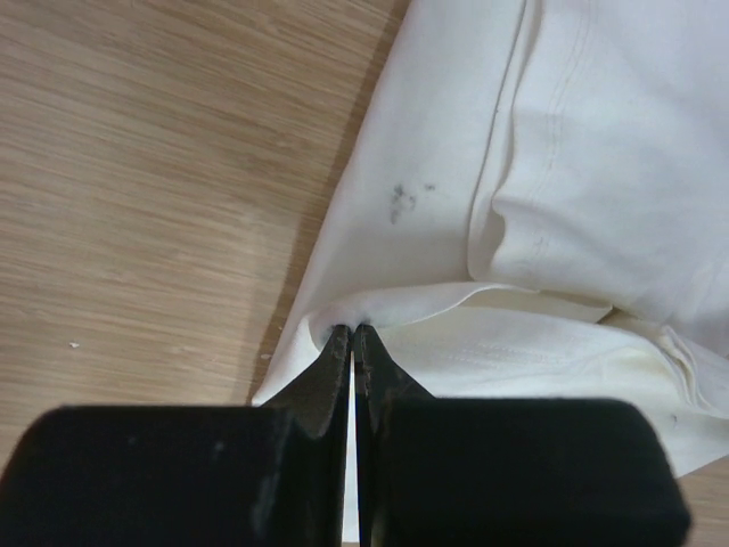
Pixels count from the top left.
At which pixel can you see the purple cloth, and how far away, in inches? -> I can't spot any purple cloth.
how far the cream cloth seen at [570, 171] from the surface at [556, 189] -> Just about 0.3 inches.
